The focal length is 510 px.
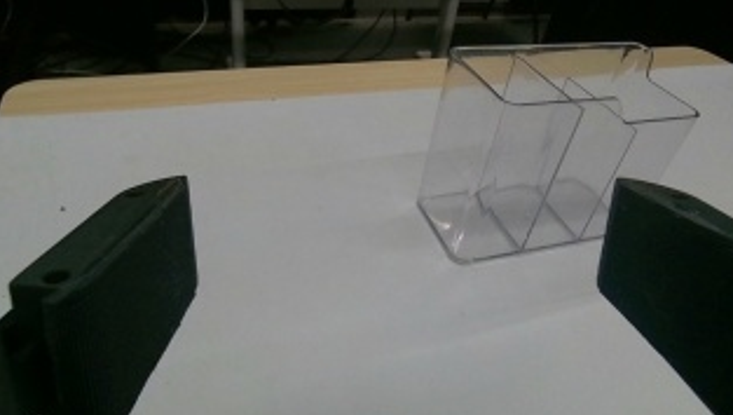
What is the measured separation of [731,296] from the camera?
76mm

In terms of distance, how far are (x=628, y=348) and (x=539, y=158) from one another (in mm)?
105

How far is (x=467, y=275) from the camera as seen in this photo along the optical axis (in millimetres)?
280

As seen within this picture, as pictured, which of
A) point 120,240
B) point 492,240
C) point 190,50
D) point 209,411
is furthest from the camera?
point 190,50

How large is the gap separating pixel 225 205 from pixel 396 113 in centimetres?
16.8

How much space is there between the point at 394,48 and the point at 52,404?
205.2 cm

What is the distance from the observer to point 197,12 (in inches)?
69.42

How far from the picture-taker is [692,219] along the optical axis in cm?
8.3

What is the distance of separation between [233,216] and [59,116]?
16.6 centimetres

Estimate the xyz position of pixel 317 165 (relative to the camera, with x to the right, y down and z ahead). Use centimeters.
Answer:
(-3.3, -2.9, 34.3)

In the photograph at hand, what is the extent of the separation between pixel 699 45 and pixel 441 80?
3.482ft

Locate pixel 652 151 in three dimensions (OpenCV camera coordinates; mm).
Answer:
(148, -29, 263)

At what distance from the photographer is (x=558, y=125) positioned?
0.242 meters

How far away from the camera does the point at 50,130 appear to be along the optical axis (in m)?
0.341

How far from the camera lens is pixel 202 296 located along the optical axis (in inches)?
9.83

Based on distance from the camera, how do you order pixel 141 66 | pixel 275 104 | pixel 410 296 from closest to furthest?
pixel 410 296 < pixel 275 104 < pixel 141 66

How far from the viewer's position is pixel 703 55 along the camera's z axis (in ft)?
2.119

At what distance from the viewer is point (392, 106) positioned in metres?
0.413

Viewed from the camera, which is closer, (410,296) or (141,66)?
(410,296)

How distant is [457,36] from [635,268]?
7.201 ft

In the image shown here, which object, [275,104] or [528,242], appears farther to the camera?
[275,104]

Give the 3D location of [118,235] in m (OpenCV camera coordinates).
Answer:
(-0.038, 0.004, 0.077)

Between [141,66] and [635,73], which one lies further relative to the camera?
[141,66]
